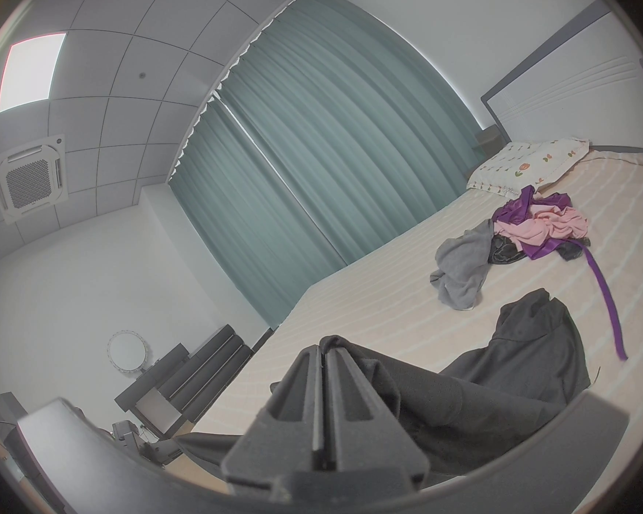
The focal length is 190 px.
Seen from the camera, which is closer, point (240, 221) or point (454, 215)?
point (454, 215)

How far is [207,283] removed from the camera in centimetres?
231.9

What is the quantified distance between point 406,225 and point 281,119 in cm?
152.6

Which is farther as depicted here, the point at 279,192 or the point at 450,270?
the point at 279,192

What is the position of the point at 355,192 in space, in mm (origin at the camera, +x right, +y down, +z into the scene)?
(298, -563, 1607)

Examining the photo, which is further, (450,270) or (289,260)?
(289,260)

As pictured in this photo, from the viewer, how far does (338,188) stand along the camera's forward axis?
164.0 cm

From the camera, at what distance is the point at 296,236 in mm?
1983

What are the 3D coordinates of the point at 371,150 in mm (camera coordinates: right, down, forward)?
(420, -883, 1419)

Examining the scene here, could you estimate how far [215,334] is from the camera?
2.143m

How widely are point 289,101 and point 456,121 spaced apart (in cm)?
146.4

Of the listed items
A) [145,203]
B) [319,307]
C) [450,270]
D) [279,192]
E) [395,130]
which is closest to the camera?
[450,270]

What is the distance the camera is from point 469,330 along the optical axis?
0.344m

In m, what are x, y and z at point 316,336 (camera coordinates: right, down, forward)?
(-0.021, 0.353, 0.809)

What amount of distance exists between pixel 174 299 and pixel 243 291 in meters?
0.968

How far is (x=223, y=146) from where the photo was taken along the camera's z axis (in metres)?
1.843

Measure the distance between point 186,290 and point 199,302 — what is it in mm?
250

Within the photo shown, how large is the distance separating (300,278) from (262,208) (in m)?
0.888

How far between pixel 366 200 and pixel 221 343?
2360mm

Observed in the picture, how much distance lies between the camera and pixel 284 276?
88.89 inches

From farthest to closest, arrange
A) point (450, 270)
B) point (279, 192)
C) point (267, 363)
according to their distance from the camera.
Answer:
point (279, 192) > point (267, 363) > point (450, 270)

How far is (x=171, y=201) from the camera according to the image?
2353 millimetres

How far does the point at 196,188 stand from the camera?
221.7cm
